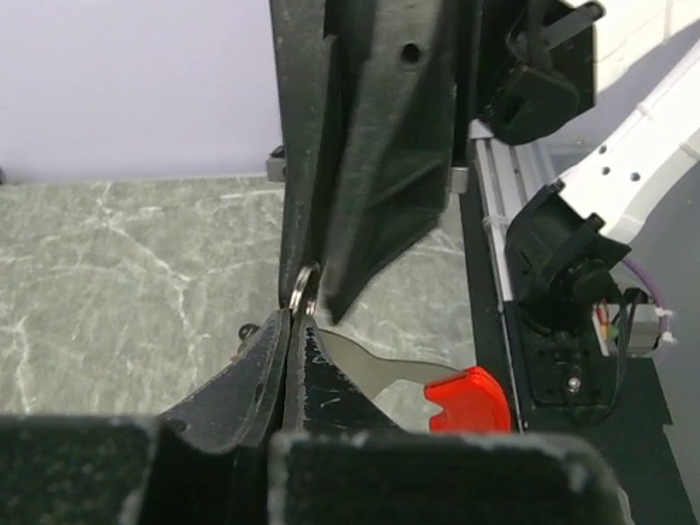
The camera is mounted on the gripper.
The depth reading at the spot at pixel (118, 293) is 63.7 cm.
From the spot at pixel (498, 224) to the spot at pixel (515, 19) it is 41.3 cm.
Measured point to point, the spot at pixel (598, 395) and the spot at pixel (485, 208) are 26.1 cm apart.
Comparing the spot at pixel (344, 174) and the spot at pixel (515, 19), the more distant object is the spot at pixel (515, 19).
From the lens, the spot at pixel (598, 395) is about 50.2 cm away.
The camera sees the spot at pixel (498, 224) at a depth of 65.8 cm.
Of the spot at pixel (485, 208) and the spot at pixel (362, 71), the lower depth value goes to the spot at pixel (362, 71).
